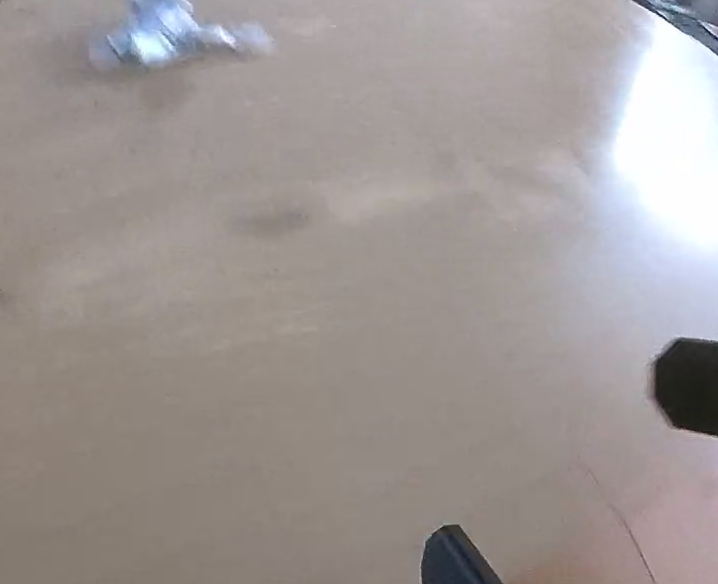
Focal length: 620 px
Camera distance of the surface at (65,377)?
about 19.5 cm

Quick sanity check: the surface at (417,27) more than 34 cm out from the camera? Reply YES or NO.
YES

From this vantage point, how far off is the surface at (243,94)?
about 33.3 cm

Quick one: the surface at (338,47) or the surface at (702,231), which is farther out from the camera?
the surface at (338,47)

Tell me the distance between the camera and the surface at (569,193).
about 31.5 cm

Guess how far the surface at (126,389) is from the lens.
about 19.6 cm

